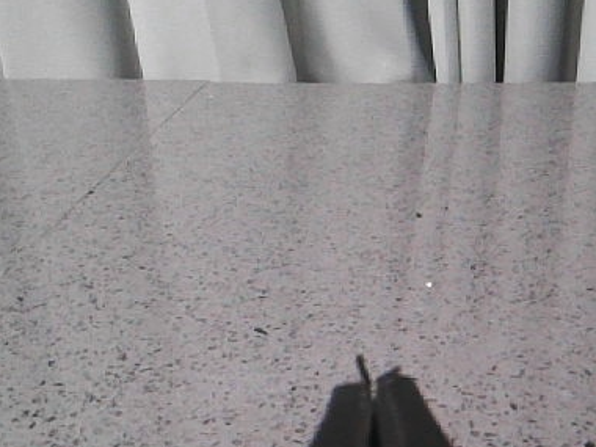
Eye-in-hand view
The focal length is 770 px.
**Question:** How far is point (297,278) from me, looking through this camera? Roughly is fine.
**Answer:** About 33 centimetres.

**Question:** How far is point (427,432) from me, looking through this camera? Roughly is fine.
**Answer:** About 9 centimetres.

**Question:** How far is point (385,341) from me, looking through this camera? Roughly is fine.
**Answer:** About 28 centimetres.

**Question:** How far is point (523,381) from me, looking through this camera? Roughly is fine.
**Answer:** About 26 centimetres.

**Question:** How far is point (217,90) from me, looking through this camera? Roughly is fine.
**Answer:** About 61 centimetres.

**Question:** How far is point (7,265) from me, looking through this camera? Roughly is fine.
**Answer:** About 36 centimetres.

